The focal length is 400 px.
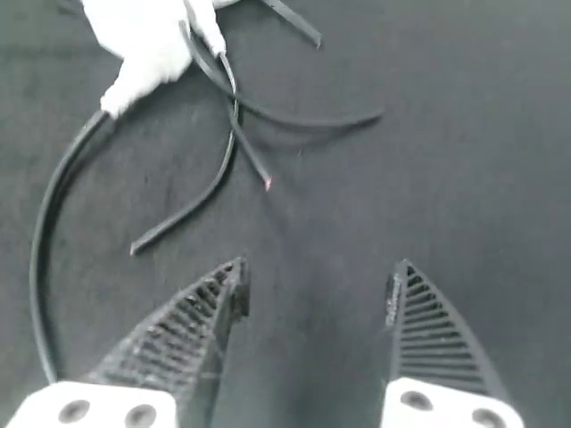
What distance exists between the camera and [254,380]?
6.05 inches

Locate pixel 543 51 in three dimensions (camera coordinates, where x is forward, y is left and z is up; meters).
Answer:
(0.235, -0.153, 0.091)

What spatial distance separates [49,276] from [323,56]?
167 millimetres

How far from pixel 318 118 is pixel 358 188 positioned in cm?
4.2

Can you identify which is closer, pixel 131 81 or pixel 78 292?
pixel 78 292

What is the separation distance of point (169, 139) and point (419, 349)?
0.14 metres

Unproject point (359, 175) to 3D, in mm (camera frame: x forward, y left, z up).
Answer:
(192, -38, 16)

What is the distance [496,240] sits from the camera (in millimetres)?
185

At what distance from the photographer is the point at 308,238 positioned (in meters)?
0.18

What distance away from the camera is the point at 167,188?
0.587 ft

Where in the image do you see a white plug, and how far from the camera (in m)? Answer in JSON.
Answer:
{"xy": [147, 45], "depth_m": 0.188}

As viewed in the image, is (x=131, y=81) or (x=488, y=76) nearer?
(x=131, y=81)

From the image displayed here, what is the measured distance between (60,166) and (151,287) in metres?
0.07

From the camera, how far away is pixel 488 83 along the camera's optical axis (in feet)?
0.73

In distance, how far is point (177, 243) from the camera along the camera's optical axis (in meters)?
0.17

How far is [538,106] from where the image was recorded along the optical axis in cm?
21.9

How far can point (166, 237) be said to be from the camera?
17.1 centimetres
